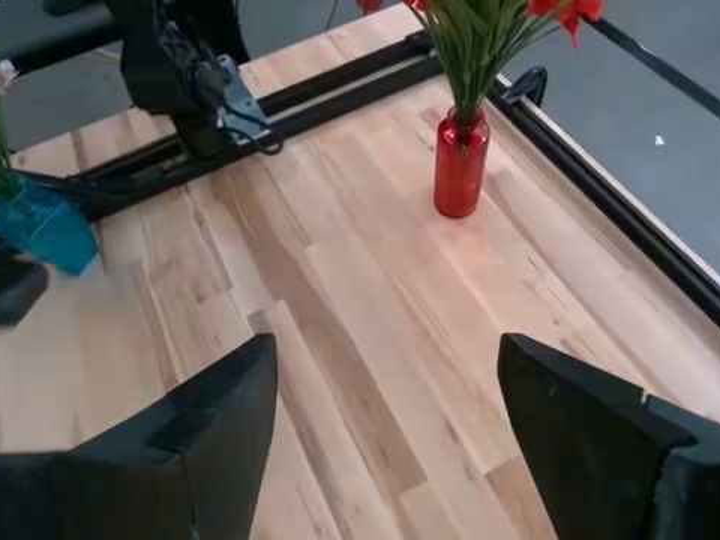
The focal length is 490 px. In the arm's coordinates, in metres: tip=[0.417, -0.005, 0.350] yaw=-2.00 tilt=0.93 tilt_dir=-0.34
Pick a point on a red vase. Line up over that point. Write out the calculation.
Red vase: at (461, 137)
Where the gripper would land: (417, 519)
Offset right in the picture ≈ 0.066 m
Offset up in the picture ≈ 0.323 m
Picture right, in the arm's axes = (cos(yaw), sin(yaw)) = (cos(-2.00), sin(-2.00)) = (-0.416, -0.909)
Picture up, in the arm's axes = (-sin(yaw), cos(yaw)) = (0.909, -0.416)
Move = offset right × picture right + offset up × picture up = 0.066 × (-0.416, -0.909) + 0.323 × (0.909, -0.416) = (0.266, -0.194) m
Target = tip + move = (0.417, -0.005) + (0.266, -0.194) = (0.683, -0.199) m
Distance to move = √(0.266² + (-0.194)²) = 0.329 m
Lined up before the move (within 0.02 m)? 0.329 ≥ 0.02, so no
